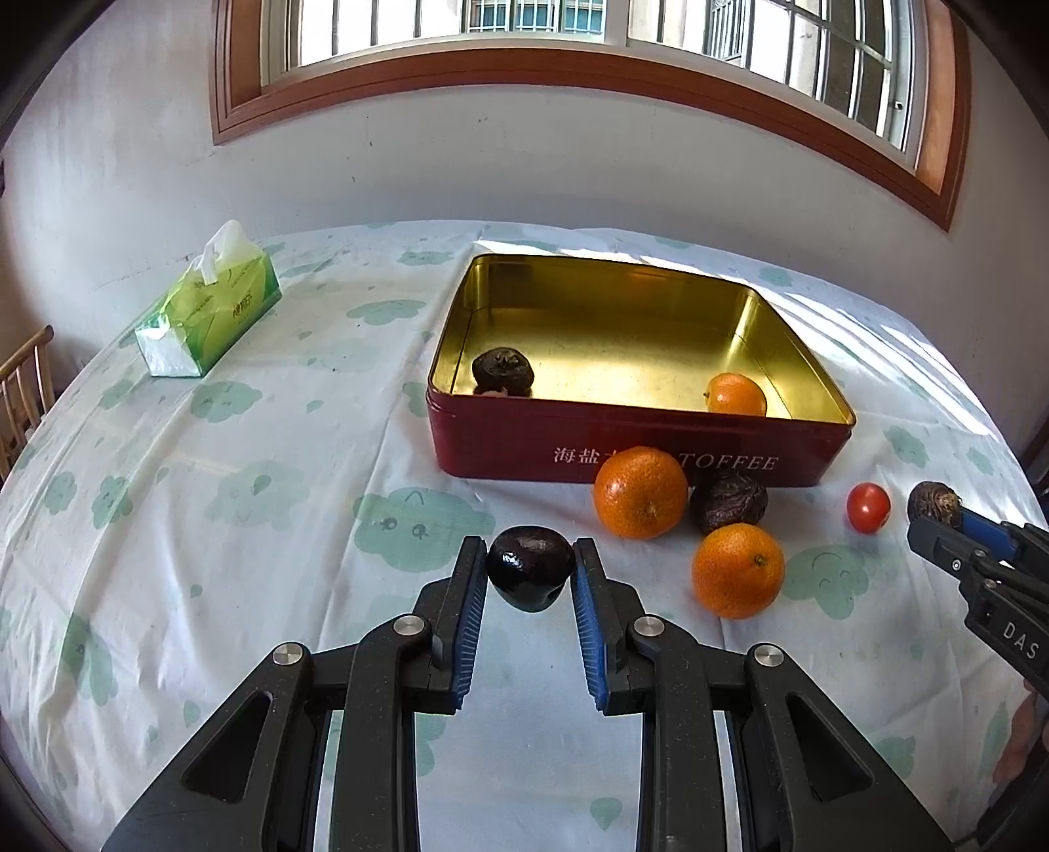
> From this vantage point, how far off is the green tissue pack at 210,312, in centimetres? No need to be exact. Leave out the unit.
25
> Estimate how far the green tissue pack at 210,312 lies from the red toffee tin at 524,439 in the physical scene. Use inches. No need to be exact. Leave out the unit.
11
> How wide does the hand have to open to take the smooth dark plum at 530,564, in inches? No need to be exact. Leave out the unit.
1
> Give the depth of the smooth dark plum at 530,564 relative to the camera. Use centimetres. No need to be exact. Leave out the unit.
10
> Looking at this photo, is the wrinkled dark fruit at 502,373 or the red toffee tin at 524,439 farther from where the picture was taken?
wrinkled dark fruit
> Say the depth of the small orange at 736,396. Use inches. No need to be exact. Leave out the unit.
8
